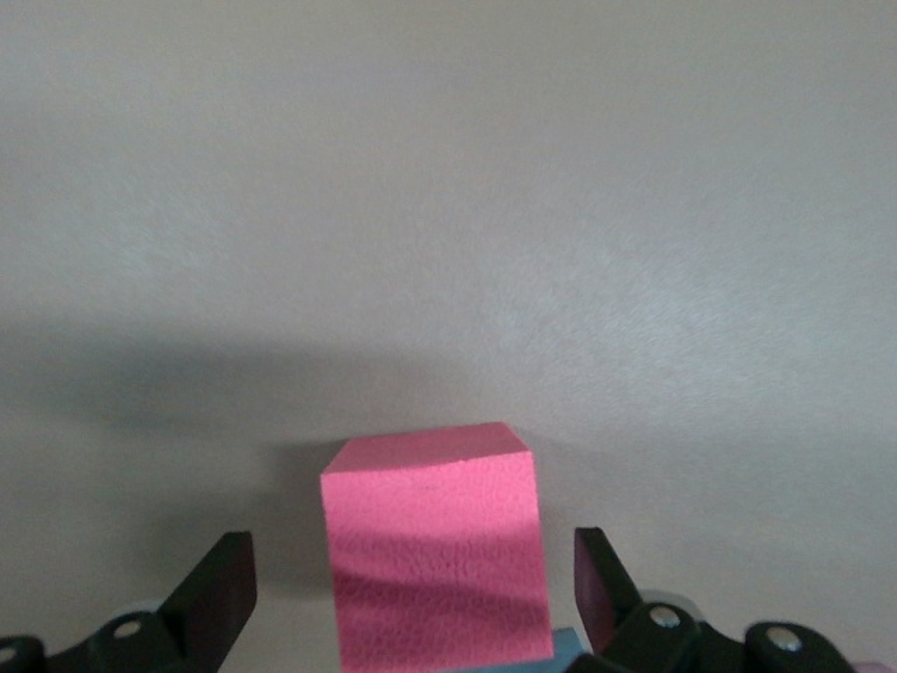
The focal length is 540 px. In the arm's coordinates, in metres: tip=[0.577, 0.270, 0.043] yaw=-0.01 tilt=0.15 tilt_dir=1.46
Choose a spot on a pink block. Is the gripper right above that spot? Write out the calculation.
Pink block: pixel (435, 533)
Where the gripper would land: (416, 536)
Gap right in the picture ≈ 0.006 m
Gap up in the picture ≈ 0.005 m
Picture right, in the arm's axes = (cos(yaw), sin(yaw)) = (cos(-0.01), sin(-0.01)) = (1.000, -0.010)
Picture up, in the arm's axes = (-sin(yaw), cos(yaw)) = (0.010, 1.000)
Move = gap right × picture right + gap up × picture up = 0.006 × (1.000, -0.010) + 0.005 × (0.010, 1.000) = (0.006, 0.005) m
Target = tip + move = (0.577, 0.270) + (0.006, 0.005) = (0.583, 0.275) m
Distance to move = √(0.006² + 0.005²) = 0.008 m
Lined up (within 0.02 m)? 0.008 < 0.02, so yes
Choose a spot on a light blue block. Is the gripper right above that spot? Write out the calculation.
Light blue block: pixel (568, 648)
Where the gripper would land: (416, 536)
Gap right in the picture ≈ 0.057 m
Gap up in the picture ≈ -0.059 m
Picture right, in the arm's axes = (cos(yaw), sin(yaw)) = (cos(-0.01), sin(-0.01)) = (1.000, -0.010)
Picture up, in the arm's axes = (-sin(yaw), cos(yaw)) = (0.010, 1.000)
Move = gap right × picture right + gap up × picture up = 0.057 × (1.000, -0.010) + (-0.059) × (0.010, 1.000) = (0.056, -0.060) m
Target = tip + move = (0.577, 0.270) + (0.056, -0.060) = (0.633, 0.210) m
Distance to move = √(0.056² + (-0.060)²) = 0.082 m
Lined up (within 0.02 m)? 0.082 ≥ 0.02, so no
